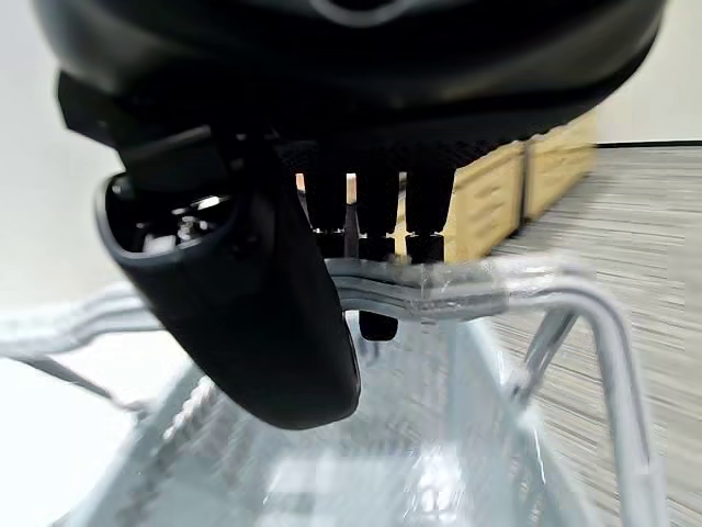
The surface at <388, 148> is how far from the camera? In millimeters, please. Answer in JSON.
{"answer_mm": 68}
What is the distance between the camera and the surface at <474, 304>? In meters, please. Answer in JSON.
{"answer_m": 0.088}
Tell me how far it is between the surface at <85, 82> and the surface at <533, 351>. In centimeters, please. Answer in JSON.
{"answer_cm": 16.7}
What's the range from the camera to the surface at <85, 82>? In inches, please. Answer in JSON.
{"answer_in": 1.9}
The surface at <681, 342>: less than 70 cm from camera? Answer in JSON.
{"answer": false}
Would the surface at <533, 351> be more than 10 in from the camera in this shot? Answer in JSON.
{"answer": false}
